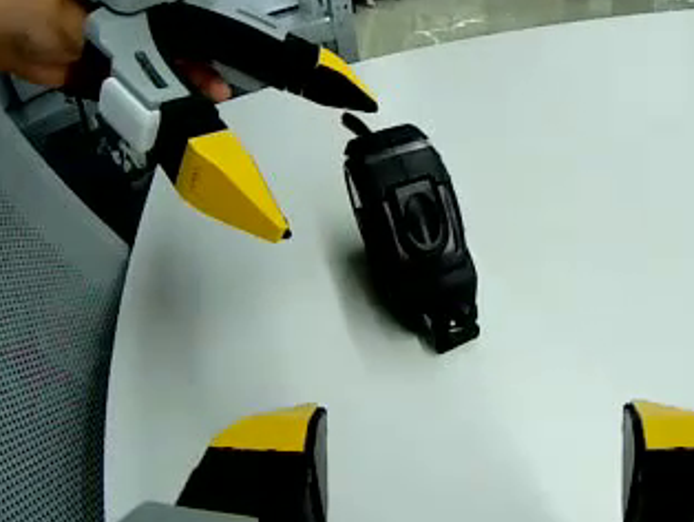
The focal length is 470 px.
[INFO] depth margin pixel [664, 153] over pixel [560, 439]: 12.0 cm
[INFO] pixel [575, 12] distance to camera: 293.4 cm
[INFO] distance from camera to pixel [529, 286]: 24.0 cm
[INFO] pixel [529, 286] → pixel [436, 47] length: 43.6 cm
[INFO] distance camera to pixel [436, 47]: 56.0 cm
